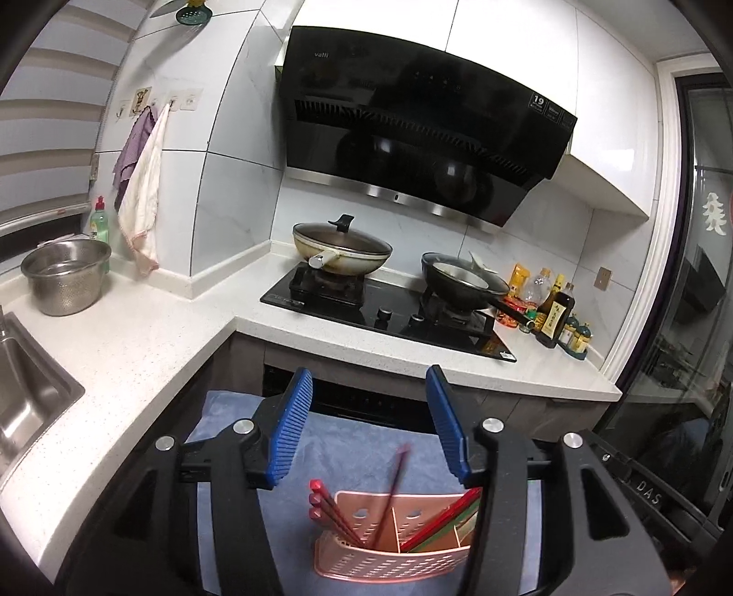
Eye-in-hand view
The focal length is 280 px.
What's the camera depth reading for the spot at (463, 90) (metres)? 0.585 metres
Figure out whether the dark red chopstick at (389, 494) or the counter at (138, 348) is nearer the camera. the dark red chopstick
Could you figure out which of the spot at (209, 85) and the spot at (510, 263) is farther away? the spot at (510, 263)
Which one's nearer, the spot at (529, 206) or the spot at (489, 522)? the spot at (489, 522)
Looking at this photo, what's the depth of the spot at (571, 120) (metres)? 0.552 metres
how far between the dark red chopstick at (389, 494) and the counter at (138, 348)
(Unit: metres) 0.474 metres
At what distance from the camera does the spot at (391, 327) appear (metres)? 0.763 metres
Estimate the true distance between the spot at (529, 206) and the spot at (209, 85). (Unit: metres) 1.250 metres
